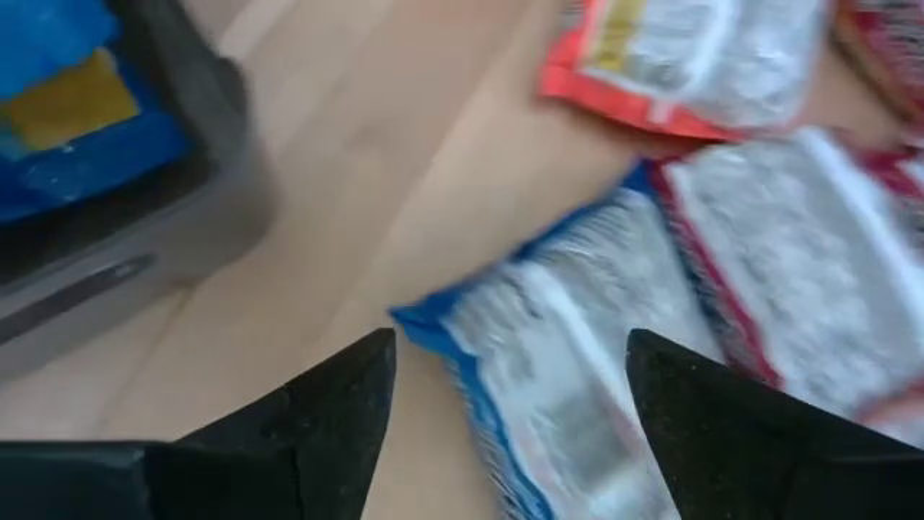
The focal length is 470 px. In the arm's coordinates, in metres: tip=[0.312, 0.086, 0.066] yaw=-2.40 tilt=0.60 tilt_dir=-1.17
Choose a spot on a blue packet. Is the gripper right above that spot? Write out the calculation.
Blue packet: at (527, 325)
Where the gripper would land: (464, 351)
Offset right in the picture ≈ 0.020 m
Offset up in the picture ≈ 0.009 m
Picture right, in the arm's axes = (cos(yaw), sin(yaw)) = (cos(-2.40), sin(-2.40)) = (-0.737, -0.675)
Picture up, in the arm's axes = (-sin(yaw), cos(yaw)) = (0.675, -0.737)
Move = offset right · picture right + offset up · picture up = 0.020 · (-0.737, -0.675) + 0.009 · (0.675, -0.737) = (-0.009, -0.020) m
Goal = tip + move = (0.312, 0.086) + (-0.009, -0.020) = (0.303, 0.066) m
Distance to move = √((-0.009)² + (-0.020)²) = 0.022 m
Lined up (within 0.02 m)? 0.022 ≥ 0.02, so no
